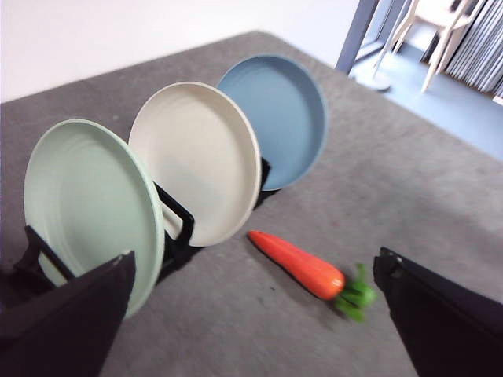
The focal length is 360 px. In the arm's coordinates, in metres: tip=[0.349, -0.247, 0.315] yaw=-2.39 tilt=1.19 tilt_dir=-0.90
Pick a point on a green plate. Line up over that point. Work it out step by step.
Green plate: pixel (82, 197)
Where the gripper would land: below the picture
Gap right in the picture ≈ -0.159 m
Gap up in the picture ≈ 0.205 m
Picture right, in the arm's axes = (cos(yaw), sin(yaw)) = (cos(-2.39), sin(-2.39)) = (-0.731, -0.683)
Picture up, in the arm's axes = (-sin(yaw), cos(yaw)) = (0.683, -0.731)
Move = gap right × picture right + gap up × picture up = -0.159 × (-0.731, -0.683) + 0.205 × (0.683, -0.731) = (0.256, -0.041) m
Target = tip + move = (0.349, -0.247) + (0.256, -0.041) = (0.605, -0.288) m
Distance to move = √(0.256² + (-0.041)²) = 0.259 m
Lined up to begin with (within 0.02 m)? 0.259 ≥ 0.02, so no
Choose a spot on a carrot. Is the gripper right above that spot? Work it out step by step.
Carrot: pixel (299, 266)
Where the gripper would land: below the picture
Gap right in the picture ≈ 0.100 m
Gap up in the picture ≈ 0.186 m
Picture right, in the arm's axes = (cos(yaw), sin(yaw)) = (cos(-2.39), sin(-2.39)) = (-0.731, -0.683)
Picture up, in the arm's axes = (-sin(yaw), cos(yaw)) = (0.683, -0.731)
Move = gap right × picture right + gap up × picture up = 0.100 × (-0.731, -0.683) + 0.186 × (0.683, -0.731) = (0.054, -0.204) m
Target = tip + move = (0.349, -0.247) + (0.054, -0.204) = (0.403, -0.451) m
Distance to move = √(0.054² + (-0.204)²) = 0.211 m
Lined up (within 0.02 m)? 0.211 ≥ 0.02, so no
